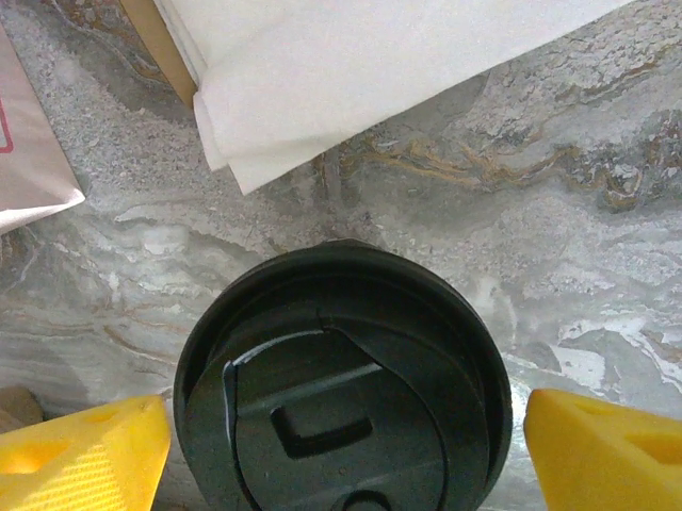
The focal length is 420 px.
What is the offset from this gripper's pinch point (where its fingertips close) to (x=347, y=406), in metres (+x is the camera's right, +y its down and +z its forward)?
(0.000, -0.002, 0.000)

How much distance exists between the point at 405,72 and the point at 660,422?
0.337 ft

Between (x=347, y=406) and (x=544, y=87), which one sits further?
(x=544, y=87)

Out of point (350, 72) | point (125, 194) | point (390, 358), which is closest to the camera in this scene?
point (390, 358)

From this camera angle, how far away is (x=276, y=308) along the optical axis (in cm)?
9.6

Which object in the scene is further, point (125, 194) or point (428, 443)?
point (125, 194)

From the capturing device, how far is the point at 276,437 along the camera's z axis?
95 mm

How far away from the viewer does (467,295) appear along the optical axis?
22.0 centimetres

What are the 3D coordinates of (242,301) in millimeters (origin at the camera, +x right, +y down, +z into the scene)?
(-25, 12, 106)

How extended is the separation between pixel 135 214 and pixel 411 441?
18.4 cm

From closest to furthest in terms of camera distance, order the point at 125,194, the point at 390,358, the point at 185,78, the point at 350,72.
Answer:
the point at 390,358 < the point at 350,72 < the point at 185,78 < the point at 125,194

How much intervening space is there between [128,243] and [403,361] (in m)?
0.182

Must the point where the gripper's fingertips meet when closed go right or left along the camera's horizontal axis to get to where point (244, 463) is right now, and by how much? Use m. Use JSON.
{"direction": "left", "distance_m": 0.024}

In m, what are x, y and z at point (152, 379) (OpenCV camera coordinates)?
(-0.106, 0.069, 0.232)

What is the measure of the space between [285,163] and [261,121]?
0.016 metres

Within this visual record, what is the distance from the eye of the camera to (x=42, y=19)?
19.7 cm

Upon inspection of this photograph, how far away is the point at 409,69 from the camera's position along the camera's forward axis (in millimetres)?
120

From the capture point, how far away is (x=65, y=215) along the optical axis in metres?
0.215

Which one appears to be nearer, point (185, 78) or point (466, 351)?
point (466, 351)

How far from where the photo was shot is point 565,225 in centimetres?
21.2

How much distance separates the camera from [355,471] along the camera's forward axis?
9.5 centimetres

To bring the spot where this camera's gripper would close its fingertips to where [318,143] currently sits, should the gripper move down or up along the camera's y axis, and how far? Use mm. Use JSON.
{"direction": "up", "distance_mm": 69}

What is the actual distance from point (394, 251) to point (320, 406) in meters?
0.132

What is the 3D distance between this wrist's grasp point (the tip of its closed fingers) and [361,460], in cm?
1.2

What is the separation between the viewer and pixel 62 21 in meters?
0.197

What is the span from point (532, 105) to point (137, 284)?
222 millimetres

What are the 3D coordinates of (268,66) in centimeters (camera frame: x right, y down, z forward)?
(-2.5, -6.3, 13.8)
